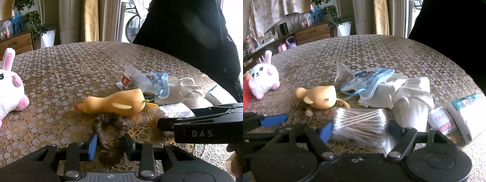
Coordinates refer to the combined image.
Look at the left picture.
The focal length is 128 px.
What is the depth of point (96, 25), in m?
1.31
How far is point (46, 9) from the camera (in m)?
1.13
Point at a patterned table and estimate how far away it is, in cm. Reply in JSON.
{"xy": [77, 69], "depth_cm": 32.2}
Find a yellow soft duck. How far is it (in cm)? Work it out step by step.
Position in the image: (116, 106)
Endpoints: (80, 110), (148, 100)
Span in pixels = √((148 - 80)² + (110 - 100)²) = 69 px
Real span ≈ 10.8 cm
Depth = focal length · real span / span in pixels = 128 · 10.8 / 69 = 20.0 cm
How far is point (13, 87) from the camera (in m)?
0.17
